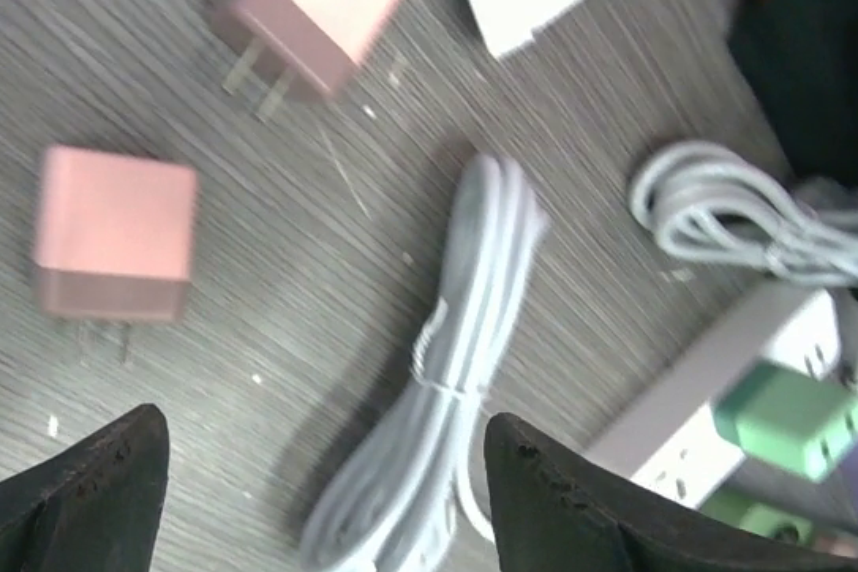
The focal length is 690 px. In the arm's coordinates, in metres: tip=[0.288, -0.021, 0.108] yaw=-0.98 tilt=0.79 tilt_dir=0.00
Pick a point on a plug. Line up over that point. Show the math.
Plug: at (789, 414)
Where the gripper would land: (191, 334)
Offset right in the picture ~ 0.248 m
Offset up in the picture ~ -0.052 m
Picture right, in the arm's axes = (cos(yaw), sin(yaw)) = (cos(-0.98), sin(-0.98)) = (0.557, -0.830)
Picture up, in the arm's axes = (-sin(yaw), cos(yaw)) = (0.830, 0.557)
Move = offset right * picture right + offset up * picture up = 0.248 * (0.557, -0.830) + (-0.052) * (0.830, 0.557) = (0.095, -0.235) m
New position = tip + move = (0.288, -0.021) + (0.095, -0.235) = (0.383, -0.256) m
Length of the move = sqrt(0.095**2 + (-0.235)**2) = 0.253 m
Lined up already (within 0.02 m)? 0.253 >= 0.02, so no
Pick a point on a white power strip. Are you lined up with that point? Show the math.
White power strip: at (662, 449)
Where the gripper would land: (191, 334)
Offset right in the picture ~ 0.209 m
Offset up in the picture ~ -0.073 m
Picture right, in the arm's axes = (cos(yaw), sin(yaw)) = (cos(-0.98), sin(-0.98)) = (0.557, -0.830)
Picture up, in the arm's axes = (-sin(yaw), cos(yaw)) = (0.830, 0.557)
Move = offset right * picture right + offset up * picture up = 0.209 * (0.557, -0.830) + (-0.073) * (0.830, 0.557) = (0.056, -0.214) m
New position = tip + move = (0.288, -0.021) + (0.056, -0.214) = (0.344, -0.235) m
Length of the move = sqrt(0.056**2 + (-0.214)**2) = 0.221 m
Lined up (within 0.02 m)? 0.221 >= 0.02, so no
